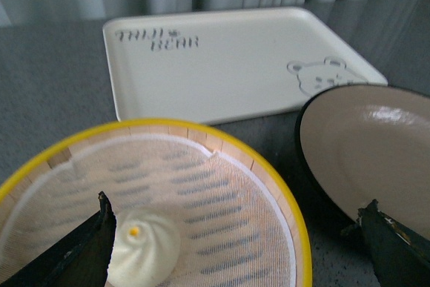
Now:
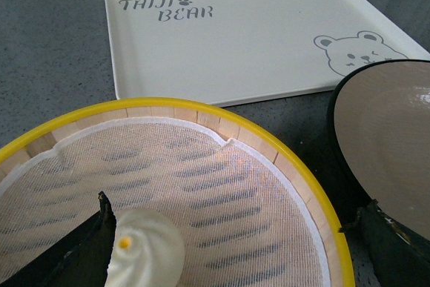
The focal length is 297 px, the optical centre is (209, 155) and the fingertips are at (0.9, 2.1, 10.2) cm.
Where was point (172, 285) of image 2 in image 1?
[171, 266]
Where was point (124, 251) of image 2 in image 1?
[133, 238]
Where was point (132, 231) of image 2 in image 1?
[140, 223]
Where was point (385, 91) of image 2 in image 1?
[343, 110]
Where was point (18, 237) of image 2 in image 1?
[42, 234]
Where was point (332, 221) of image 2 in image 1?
[295, 212]
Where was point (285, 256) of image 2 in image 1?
[261, 244]
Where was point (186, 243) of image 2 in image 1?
[181, 235]
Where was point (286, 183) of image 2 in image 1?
[261, 185]
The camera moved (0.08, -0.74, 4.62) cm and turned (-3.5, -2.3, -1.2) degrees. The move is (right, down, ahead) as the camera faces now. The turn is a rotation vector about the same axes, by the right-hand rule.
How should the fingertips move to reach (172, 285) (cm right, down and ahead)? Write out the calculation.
In image 1: (171, 266)
Lens distortion: small
With the camera's turn undone = (171, 266) rotated by (3.5, 2.3, 1.2) degrees = (182, 245)
Shift in y = 245 - 285 = -40 px
Pixels from centre = 245 - 155 = 90 px
Depth = (focal length * move down - pixels from centre * move ahead) / shift = (297 * (-0.74) - 90 * 4.62) / (-40) = (-219.78 - 415.8) / (-40) = -635.58 / (-40) = 15.9 cm
Right of the camera = (x - centre x) * depth / focal length = (172 - 209) * 15.9 / 297 = -2.0 cm
Down from the camera = (y - centre y) * depth / focal length = (285 - 155) * 15.9 / 297 = 7.0 cm
Offset = (right, down, depth) - fingertips = (-2.0, 7.0, 15.9) - (0.9, 2.1, 10.2) = (-2.9, 4.9, 5.7) cm
Between the fingers? no
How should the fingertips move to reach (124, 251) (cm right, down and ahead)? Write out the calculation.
In image 1: (133, 238)
Lens distortion: small
With the camera's turn undone = (133, 238) rotated by (3.5, 2.3, 1.2) degrees = (145, 217)
Shift in y = 217 - 251 = -34 px
Pixels from centre = 217 - 155 = 62 px
Depth = (focal length * move down - pixels from centre * move ahead) / shift = (297 * (-0.74) - 62 * 4.62) / (-34) = (-219.78 - 286.44) / (-34) = -506.22 / (-34) = 14.9 cm
Right of the camera = (x - centre x) * depth / focal length = (124 - 209) * 14.9 / 297 = -4.3 cm
Down from the camera = (y - centre y) * depth / focal length = (251 - 155) * 14.9 / 297 = 4.8 cm
Offset = (right, down, depth) - fingertips = (-4.3, 4.8, 14.9) - (0.9, 2.1, 10.2) = (-5.2, 2.7, 4.7) cm
Between the fingers? no
